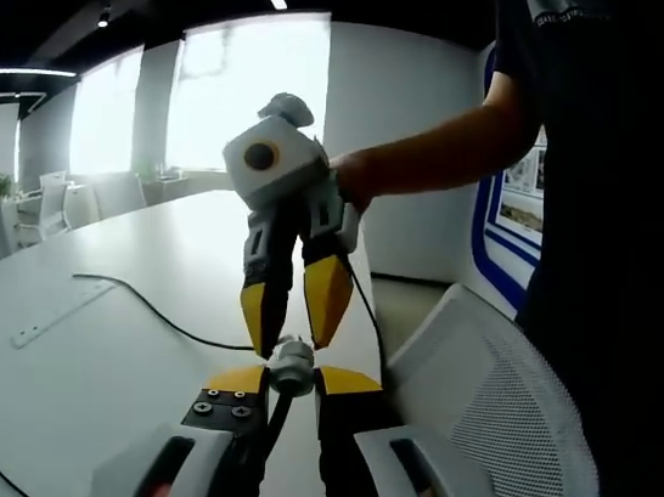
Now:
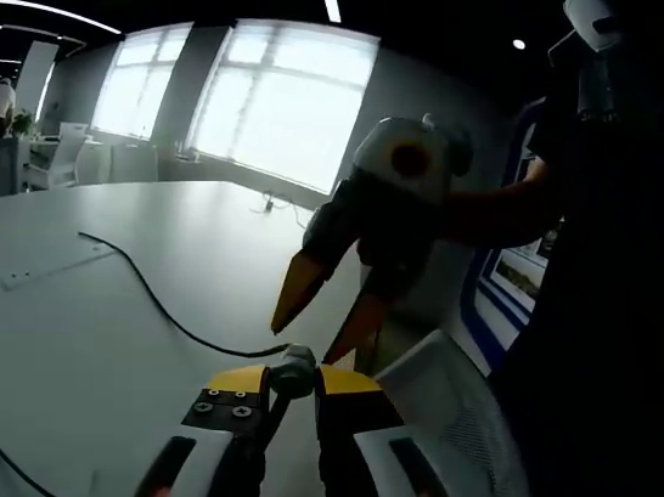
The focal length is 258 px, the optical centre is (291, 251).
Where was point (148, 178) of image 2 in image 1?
[137, 205]
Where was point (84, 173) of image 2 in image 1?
[74, 217]
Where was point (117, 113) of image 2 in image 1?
[92, 152]
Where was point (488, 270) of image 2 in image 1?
[492, 216]
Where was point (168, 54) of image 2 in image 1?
[127, 82]
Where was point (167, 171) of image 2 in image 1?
[154, 195]
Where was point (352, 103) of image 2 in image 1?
[318, 84]
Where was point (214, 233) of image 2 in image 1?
[211, 242]
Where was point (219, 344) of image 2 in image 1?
[236, 349]
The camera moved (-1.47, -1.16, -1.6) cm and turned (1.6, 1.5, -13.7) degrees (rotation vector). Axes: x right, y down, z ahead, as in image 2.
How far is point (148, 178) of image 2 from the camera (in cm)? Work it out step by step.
Match in image 1: (137, 205)
Lens distortion: too large to triangulate
Depth by eye ≈ 176.5 cm
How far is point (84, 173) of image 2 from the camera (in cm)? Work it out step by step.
Match in image 1: (74, 217)
Lens distortion: too large to triangulate
Depth by eye ≈ 252.1 cm
